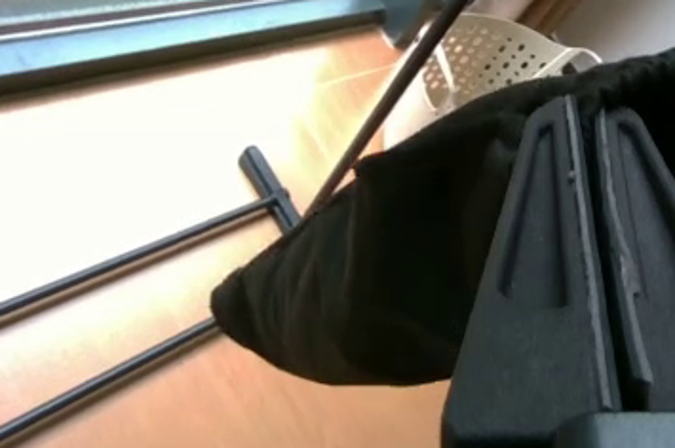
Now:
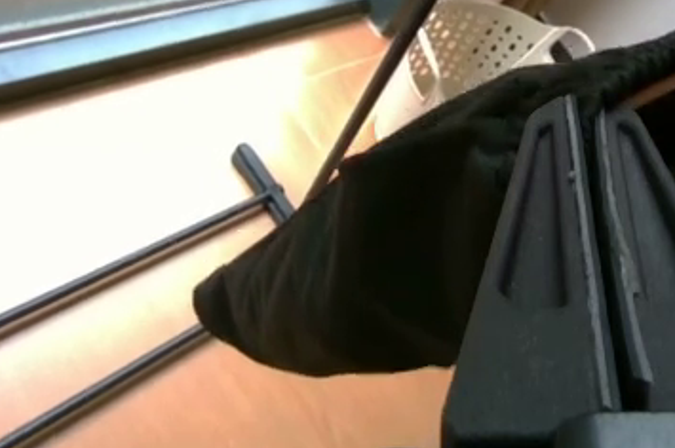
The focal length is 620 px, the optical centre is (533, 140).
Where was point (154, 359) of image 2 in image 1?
[149, 359]
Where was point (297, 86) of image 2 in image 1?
[308, 92]
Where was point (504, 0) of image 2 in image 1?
[519, 19]
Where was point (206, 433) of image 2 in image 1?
[196, 438]
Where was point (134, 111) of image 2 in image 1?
[144, 108]
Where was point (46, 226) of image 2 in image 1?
[50, 219]
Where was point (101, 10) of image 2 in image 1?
[120, 7]
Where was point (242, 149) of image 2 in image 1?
[250, 151]
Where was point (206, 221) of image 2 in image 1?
[210, 221]
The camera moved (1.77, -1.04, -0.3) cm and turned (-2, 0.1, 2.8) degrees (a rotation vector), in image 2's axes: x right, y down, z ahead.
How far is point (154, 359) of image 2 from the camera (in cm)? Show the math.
Same point in image 1: (149, 359)
Lens distortion: small
Without the rotation = (149, 359) rotated by (2, -0.1, -2.8) degrees = (163, 353)
Parallax in x = 163 - 154 = 9 px, too small to triangulate
Depth ~ 103.5 cm
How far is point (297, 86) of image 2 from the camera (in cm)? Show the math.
Same point in image 1: (308, 92)
Lens distortion: small
Without the rotation = (308, 92) rotated by (2, -0.1, -2.8) degrees = (303, 81)
Parallax in x = 303 - 297 = 6 px, too small to triangulate
Depth ~ 153.3 cm
